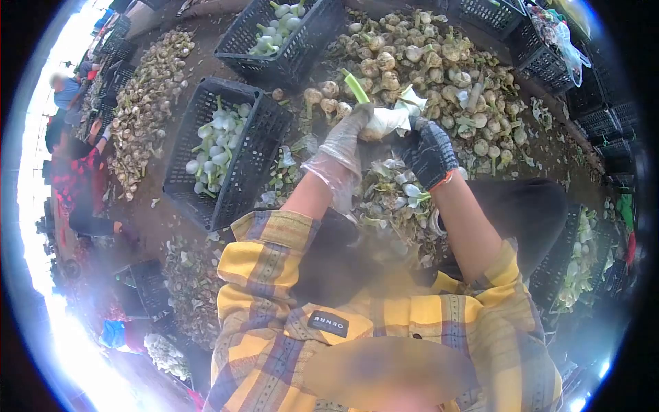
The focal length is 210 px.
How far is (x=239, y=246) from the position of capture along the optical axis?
0.259m

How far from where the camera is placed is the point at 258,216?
11.88 inches

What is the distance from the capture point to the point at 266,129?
1.991 feet

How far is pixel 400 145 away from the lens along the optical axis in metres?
0.316

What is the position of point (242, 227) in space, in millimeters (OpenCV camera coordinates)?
(-130, 36, 306)

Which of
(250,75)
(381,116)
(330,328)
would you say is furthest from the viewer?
(250,75)

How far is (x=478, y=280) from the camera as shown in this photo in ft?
0.767

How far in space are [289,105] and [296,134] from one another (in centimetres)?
12.3

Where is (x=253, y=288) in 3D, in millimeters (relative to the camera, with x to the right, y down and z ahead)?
(-93, 105, 238)

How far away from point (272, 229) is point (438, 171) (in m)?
0.234

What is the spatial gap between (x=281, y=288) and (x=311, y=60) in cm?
74.1

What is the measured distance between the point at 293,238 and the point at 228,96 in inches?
27.42

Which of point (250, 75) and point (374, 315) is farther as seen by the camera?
point (250, 75)

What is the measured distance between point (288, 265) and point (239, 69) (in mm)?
738

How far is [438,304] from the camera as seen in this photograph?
0.741 ft

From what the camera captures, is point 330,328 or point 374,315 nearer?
point 330,328

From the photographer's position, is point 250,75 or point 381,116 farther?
point 250,75

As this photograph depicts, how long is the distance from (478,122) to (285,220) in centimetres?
69.2

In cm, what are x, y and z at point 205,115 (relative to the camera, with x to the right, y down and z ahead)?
(-44.5, -32.2, 62.7)

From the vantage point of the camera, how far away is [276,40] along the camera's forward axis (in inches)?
24.67

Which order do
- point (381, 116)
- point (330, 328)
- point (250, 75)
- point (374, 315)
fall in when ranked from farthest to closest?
point (250, 75), point (381, 116), point (374, 315), point (330, 328)

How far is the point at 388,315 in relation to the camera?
23.5 centimetres

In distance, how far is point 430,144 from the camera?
0.247 m
